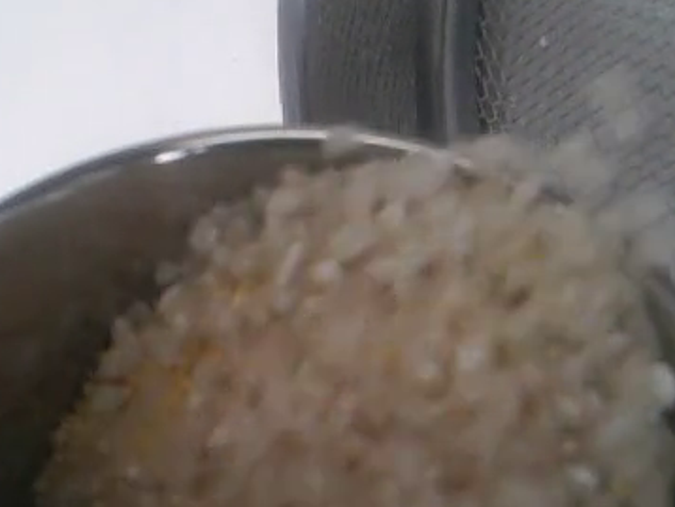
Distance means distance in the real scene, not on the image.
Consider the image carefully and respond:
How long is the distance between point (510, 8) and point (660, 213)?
49mm

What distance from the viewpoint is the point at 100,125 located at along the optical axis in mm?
329

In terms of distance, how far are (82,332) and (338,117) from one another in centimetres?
8.4

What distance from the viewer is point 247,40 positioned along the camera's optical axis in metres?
0.26

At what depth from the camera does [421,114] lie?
0.19 meters

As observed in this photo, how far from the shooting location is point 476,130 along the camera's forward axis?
192 millimetres

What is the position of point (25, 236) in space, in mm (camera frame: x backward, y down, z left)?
(-98, -2, 34)

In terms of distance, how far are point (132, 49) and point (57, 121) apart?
0.06m

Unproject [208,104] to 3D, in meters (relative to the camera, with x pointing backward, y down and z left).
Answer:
(-0.279, -0.045, 0.039)

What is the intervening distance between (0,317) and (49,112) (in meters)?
0.28

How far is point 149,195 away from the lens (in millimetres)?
104

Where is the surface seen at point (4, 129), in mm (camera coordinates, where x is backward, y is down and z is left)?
(-390, -53, 143)

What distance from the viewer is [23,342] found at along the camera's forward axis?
0.10 m

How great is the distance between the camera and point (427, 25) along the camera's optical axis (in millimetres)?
187

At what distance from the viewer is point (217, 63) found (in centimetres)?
27.2

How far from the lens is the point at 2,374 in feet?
0.33

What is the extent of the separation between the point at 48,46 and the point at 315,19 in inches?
8.35
